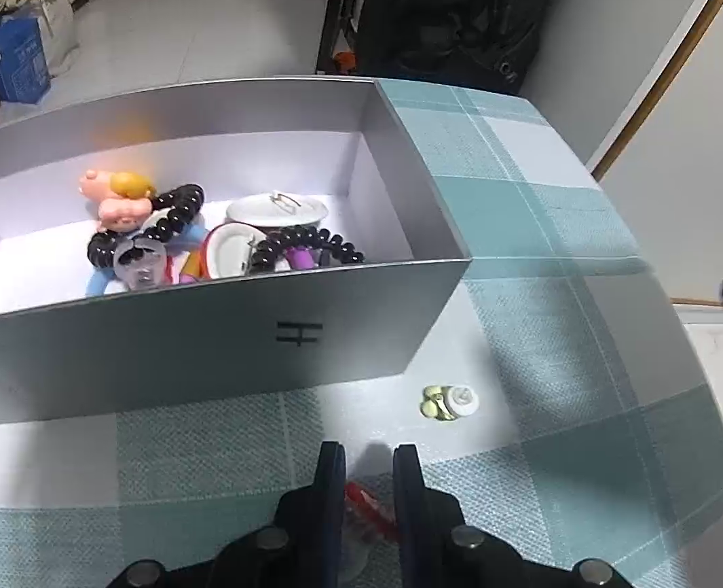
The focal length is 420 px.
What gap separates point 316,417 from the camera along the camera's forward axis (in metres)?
0.133

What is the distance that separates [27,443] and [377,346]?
12.8 cm

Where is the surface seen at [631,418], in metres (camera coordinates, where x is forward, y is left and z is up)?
(0.155, -0.123, -0.052)

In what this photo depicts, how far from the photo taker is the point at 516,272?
0.624 feet

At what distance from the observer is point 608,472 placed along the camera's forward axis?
138mm

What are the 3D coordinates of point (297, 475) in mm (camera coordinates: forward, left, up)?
(121, 20, -56)

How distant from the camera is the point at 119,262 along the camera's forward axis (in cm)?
12.9

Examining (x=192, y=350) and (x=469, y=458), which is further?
(x=469, y=458)

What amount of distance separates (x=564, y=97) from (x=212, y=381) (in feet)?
1.472

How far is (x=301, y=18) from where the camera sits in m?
1.425

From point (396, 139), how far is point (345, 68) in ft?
3.301

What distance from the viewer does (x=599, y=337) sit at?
17.8 cm

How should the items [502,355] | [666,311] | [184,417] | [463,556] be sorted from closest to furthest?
[463,556]
[184,417]
[502,355]
[666,311]

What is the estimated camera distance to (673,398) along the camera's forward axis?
0.166 meters

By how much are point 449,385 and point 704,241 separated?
659 millimetres

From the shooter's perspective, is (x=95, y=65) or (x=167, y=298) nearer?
(x=167, y=298)

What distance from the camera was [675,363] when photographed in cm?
18.0

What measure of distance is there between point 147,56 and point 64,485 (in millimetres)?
1456

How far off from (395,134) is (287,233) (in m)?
0.052

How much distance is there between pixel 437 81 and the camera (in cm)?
42.1

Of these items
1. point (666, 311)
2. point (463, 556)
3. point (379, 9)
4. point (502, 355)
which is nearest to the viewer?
point (463, 556)

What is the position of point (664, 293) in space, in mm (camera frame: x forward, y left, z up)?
(211, -188, 8)

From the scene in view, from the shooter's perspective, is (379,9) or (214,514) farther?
(379,9)
